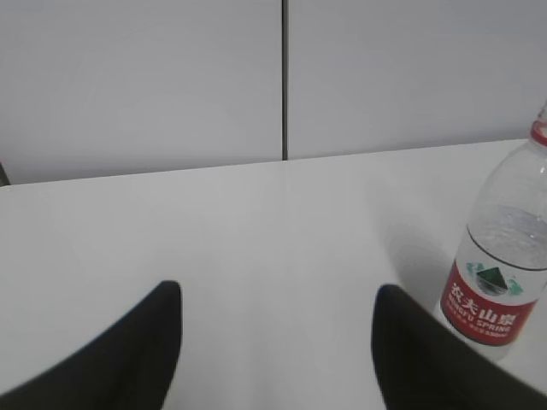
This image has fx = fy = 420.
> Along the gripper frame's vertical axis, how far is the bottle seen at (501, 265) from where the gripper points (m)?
Move the gripper 0.073 m down.
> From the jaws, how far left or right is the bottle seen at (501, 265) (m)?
Estimate: 0.146 m to the right.
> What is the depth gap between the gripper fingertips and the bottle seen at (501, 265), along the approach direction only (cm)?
About 14.2 cm.
